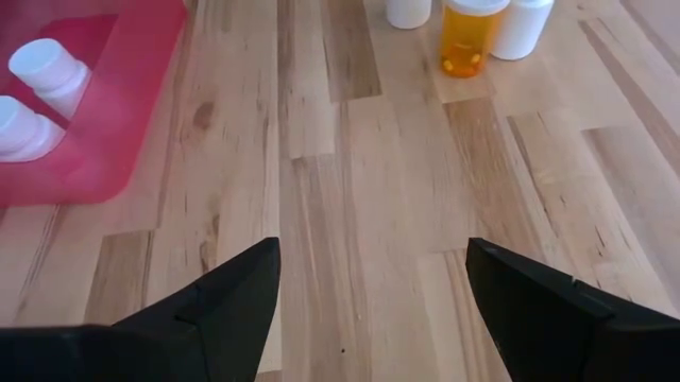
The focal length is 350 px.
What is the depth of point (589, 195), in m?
0.224
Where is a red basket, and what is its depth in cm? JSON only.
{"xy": [119, 33], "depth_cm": 25.3}
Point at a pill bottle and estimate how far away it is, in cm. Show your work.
Pixel: (473, 16)
Edge pixels: (442, 35), (493, 39)
Size in the image = √((493 - 442)² + (39 - 35)²) = 51 px
True size ≈ 3.7 cm
Depth = focal length × true size / size in the image = 350 × 3.7 / 51 = 25.4 cm
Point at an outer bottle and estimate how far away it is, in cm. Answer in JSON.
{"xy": [517, 46], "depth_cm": 27.2}
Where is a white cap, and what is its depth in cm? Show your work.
Pixel: (44, 64)
Edge pixels: (23, 45), (62, 84)
Size in the image = √((62 - 23)² + (84 - 45)²) = 55 px
True size ≈ 3.9 cm
Depth = focal length × true size / size in the image = 350 × 3.9 / 55 = 24.8 cm
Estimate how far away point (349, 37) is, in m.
0.322
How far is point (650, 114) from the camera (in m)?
0.247
